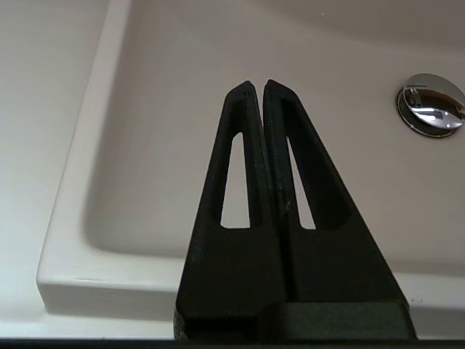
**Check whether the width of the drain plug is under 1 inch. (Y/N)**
N

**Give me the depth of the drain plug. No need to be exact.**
The drain plug is at a depth of 16 inches.

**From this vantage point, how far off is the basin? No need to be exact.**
The distance between the lens and the basin is 17 inches.

